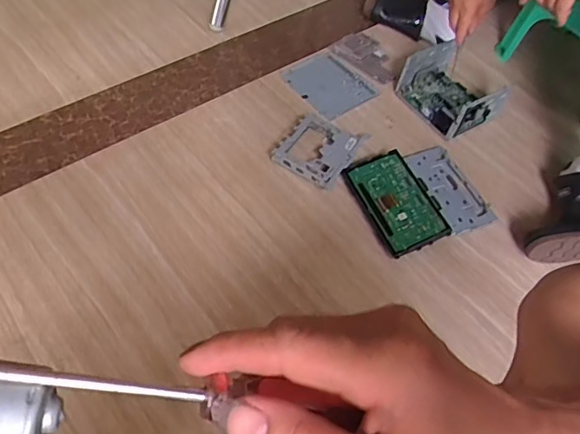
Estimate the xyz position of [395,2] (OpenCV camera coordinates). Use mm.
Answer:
(237, -482, 1175)

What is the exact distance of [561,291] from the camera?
1.248 ft

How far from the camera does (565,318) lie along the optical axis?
1.210ft

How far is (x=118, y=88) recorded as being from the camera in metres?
1.077

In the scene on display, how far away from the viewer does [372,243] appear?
0.918m

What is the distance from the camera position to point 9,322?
786 millimetres

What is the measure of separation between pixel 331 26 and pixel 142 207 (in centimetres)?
62.3

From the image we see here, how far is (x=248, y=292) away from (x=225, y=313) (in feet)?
0.177

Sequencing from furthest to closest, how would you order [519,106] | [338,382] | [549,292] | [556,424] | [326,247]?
[519,106]
[326,247]
[549,292]
[556,424]
[338,382]

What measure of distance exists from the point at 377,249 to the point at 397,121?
29.8 centimetres

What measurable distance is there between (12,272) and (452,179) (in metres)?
0.778

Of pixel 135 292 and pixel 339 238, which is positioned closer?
pixel 135 292

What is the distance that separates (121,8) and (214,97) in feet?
1.228

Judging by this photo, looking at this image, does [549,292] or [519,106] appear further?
[519,106]

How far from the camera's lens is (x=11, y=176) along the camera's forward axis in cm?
93.6

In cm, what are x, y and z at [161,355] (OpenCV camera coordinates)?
(-19.0, 20.5, 77.6)

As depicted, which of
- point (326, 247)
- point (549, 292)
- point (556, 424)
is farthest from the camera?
point (326, 247)

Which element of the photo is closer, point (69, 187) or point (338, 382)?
point (338, 382)

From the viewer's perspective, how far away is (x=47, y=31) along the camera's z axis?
114.9 centimetres

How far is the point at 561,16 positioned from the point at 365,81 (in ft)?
1.512

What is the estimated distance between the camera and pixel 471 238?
0.922 m

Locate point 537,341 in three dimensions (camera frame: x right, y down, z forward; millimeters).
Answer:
(186, 94, 394)

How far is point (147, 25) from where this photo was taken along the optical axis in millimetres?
1197
